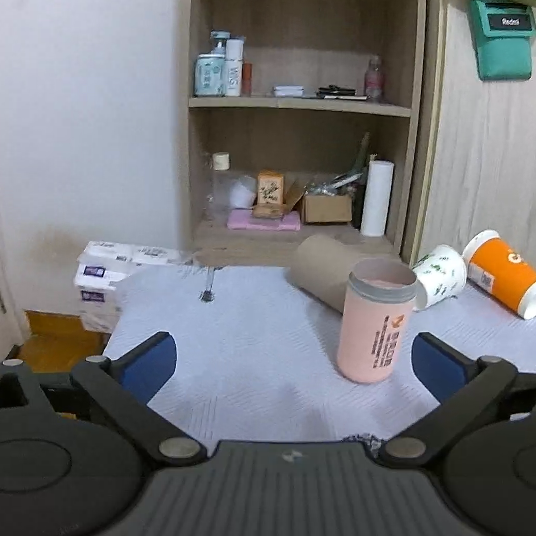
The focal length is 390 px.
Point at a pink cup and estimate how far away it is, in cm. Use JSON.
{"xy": [381, 292], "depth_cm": 30.4}
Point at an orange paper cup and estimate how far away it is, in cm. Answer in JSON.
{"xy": [498, 269], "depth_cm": 48.9}
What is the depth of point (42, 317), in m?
1.314
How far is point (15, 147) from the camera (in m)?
1.031
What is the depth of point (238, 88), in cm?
75.6
